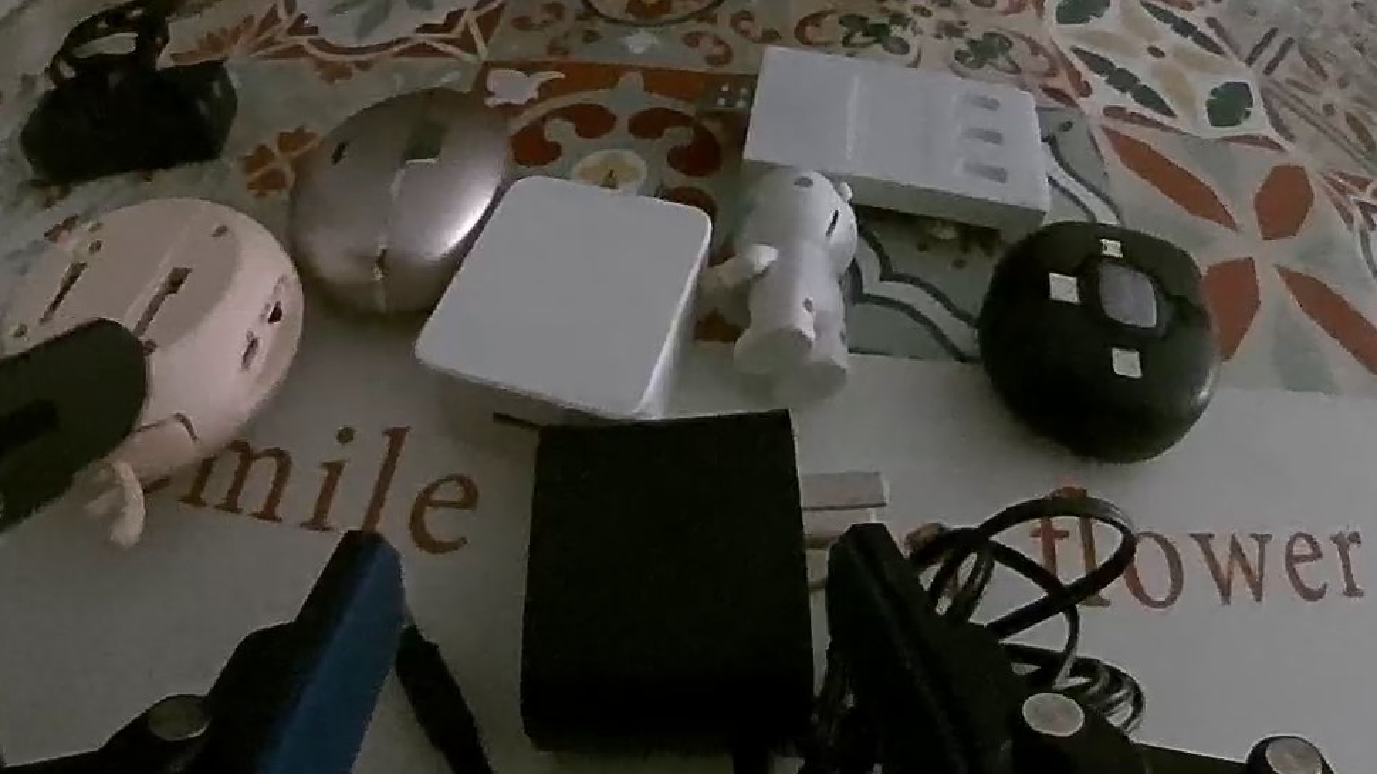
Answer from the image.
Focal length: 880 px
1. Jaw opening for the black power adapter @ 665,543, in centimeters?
4.0
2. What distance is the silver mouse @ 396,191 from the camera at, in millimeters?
175
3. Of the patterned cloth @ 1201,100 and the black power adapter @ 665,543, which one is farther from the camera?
patterned cloth
